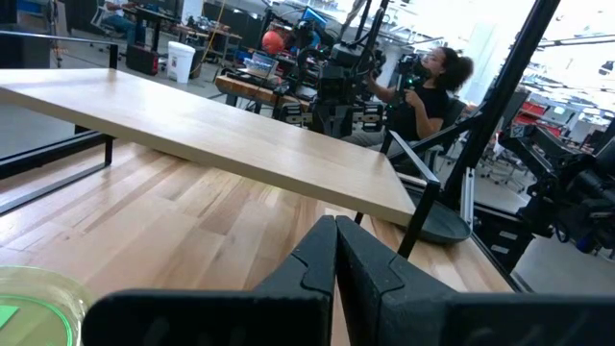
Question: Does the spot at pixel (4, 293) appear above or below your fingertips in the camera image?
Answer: Below

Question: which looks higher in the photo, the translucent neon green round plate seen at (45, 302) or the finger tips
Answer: The finger tips

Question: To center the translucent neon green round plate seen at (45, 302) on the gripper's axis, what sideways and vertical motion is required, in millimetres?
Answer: 229 millimetres to the left, then 130 millimetres down

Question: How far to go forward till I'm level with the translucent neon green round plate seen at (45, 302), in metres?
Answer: Approx. 0.106 metres

